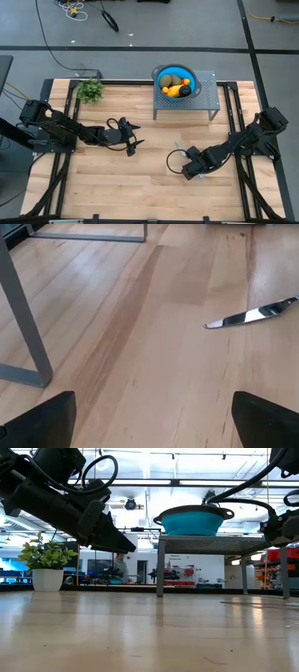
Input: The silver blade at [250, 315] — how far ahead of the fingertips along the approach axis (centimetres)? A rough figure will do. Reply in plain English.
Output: In the gripper's forward direction, the gap from the tips to the silver blade at [250, 315] measures 19 centimetres.
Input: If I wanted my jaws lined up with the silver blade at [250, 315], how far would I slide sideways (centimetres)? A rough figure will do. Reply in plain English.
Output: Measured sideways from the fingers, the position of the silver blade at [250, 315] is 11 centimetres right.
